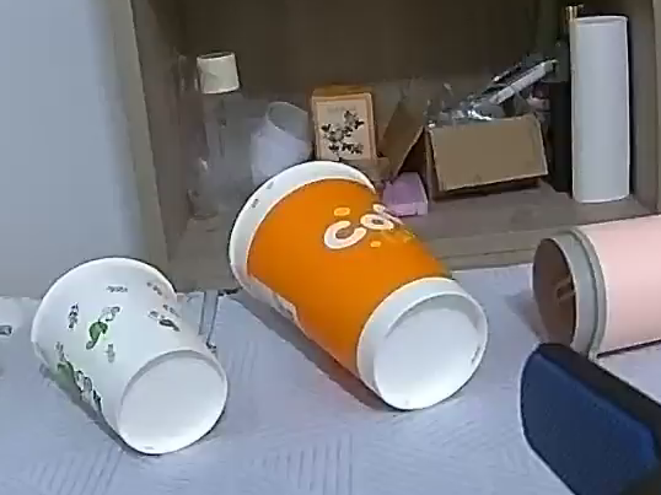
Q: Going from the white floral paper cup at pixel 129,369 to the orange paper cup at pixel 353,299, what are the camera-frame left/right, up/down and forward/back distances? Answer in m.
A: 0.097 metres to the right; 0.024 metres up; 0.030 metres forward
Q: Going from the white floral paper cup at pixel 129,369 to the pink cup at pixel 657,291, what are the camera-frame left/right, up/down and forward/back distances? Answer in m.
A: 0.243 metres to the right; 0.024 metres up; 0.021 metres forward
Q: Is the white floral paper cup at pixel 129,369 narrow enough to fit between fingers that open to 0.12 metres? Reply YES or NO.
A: YES
